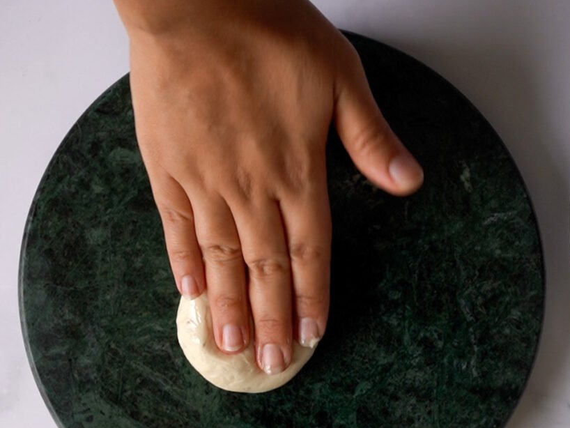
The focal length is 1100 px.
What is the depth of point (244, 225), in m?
0.515
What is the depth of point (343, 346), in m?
0.543
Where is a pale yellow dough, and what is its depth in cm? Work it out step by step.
Position in the image: (225, 363)
Edge pixels: (176, 325), (283, 383)
Size in pixels = √((283 - 176)² + (383 - 325)²) = 122 px
Actual size ≈ 5.8 cm
Distance from the camera = focal length × actual size / size in pixels = 1100 × 5.8 / 122 = 52.3 cm
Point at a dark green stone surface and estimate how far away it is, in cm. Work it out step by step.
Position in the image: (366, 367)
Edge pixels: (34, 371), (541, 292)
Size in pixels = √((541 - 34)² + (371 - 292)²) = 513 px
Actual size ≈ 25.2 cm
Distance from the camera = focal length × actual size / size in pixels = 1100 × 25.2 / 513 = 54.0 cm
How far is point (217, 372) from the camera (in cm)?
52.5
